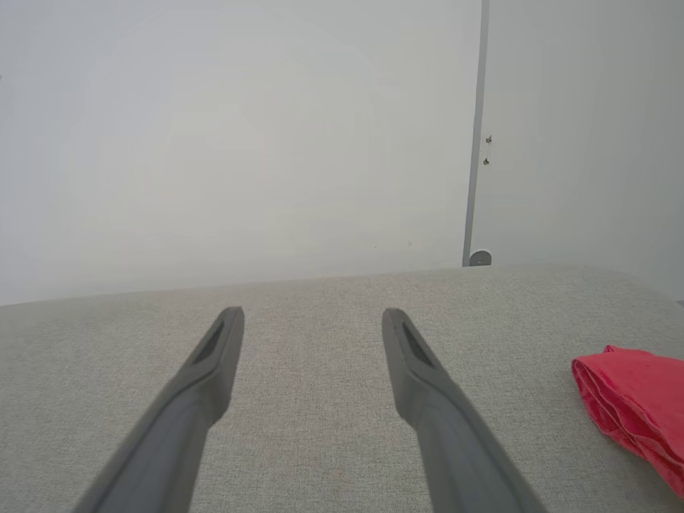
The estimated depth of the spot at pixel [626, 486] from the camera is 0.23 m.
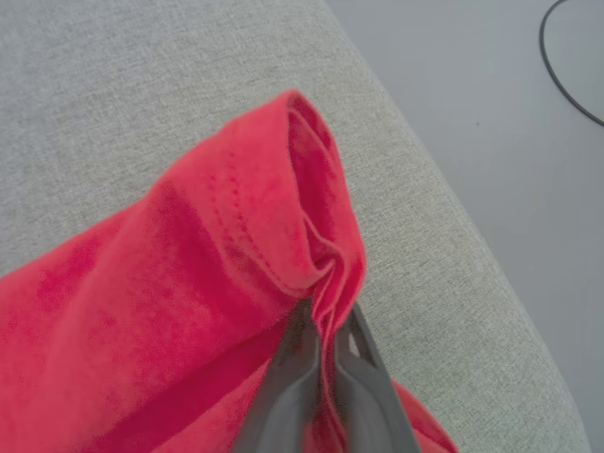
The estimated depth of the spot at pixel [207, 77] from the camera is 0.21 m.
